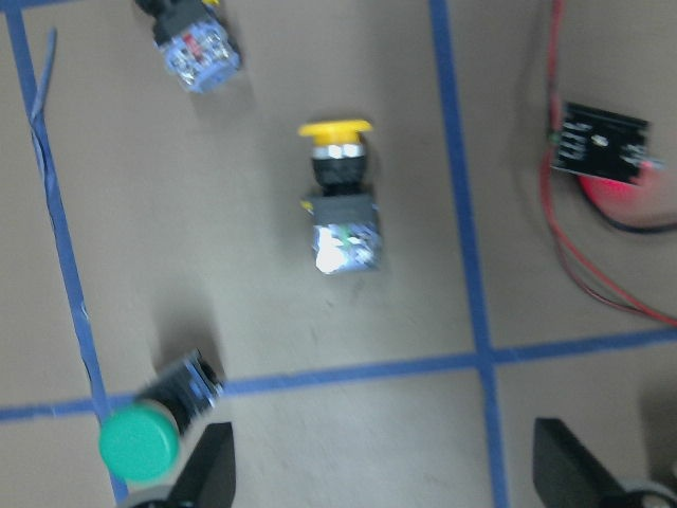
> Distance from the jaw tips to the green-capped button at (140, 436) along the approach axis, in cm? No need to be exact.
6 cm
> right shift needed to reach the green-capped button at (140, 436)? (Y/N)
N
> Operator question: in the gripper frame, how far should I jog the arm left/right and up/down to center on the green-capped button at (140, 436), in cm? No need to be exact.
left 11 cm, down 3 cm
